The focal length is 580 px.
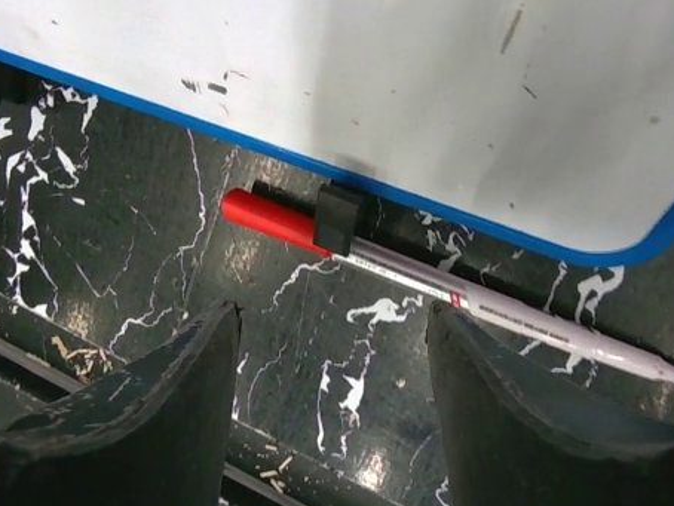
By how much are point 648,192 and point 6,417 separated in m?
0.30

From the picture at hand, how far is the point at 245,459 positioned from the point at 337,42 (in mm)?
209

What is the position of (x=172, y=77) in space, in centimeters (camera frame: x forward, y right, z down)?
(17.6, -5.0, -5.3)

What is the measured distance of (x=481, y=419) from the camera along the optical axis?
9.6 cm

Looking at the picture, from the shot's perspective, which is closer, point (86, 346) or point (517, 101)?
point (517, 101)

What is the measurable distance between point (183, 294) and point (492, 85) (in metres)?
0.16

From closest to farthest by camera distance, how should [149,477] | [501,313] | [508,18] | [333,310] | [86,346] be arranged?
[149,477], [508,18], [501,313], [333,310], [86,346]

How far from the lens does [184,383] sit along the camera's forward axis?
0.10m

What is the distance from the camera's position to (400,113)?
150mm

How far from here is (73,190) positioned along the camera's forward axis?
0.24 metres

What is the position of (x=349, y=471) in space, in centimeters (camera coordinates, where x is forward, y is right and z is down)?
(24.3, 0.5, 9.1)

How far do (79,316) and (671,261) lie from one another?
0.24 m

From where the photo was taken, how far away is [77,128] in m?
0.23

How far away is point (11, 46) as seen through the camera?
7.86 inches

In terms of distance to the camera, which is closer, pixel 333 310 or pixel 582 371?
pixel 582 371

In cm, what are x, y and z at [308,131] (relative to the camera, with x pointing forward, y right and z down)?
(17.1, -0.8, -3.6)

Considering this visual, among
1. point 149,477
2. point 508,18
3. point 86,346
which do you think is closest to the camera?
point 149,477

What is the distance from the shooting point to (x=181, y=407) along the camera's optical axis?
93 mm

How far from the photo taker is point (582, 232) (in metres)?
0.15

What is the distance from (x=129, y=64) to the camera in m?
0.18

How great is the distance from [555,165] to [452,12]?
0.05 meters

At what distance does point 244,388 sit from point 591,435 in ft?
0.64

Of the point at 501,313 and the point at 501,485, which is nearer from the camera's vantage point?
the point at 501,485
